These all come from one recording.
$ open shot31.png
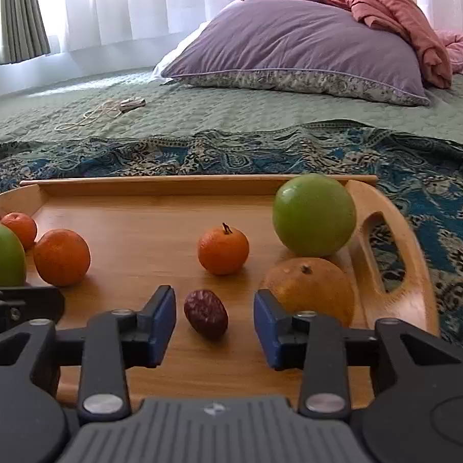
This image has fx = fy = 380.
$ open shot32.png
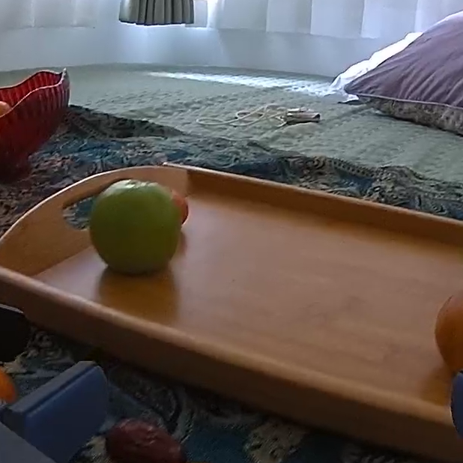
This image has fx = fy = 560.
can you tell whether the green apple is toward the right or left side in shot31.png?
right

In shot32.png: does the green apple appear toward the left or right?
left

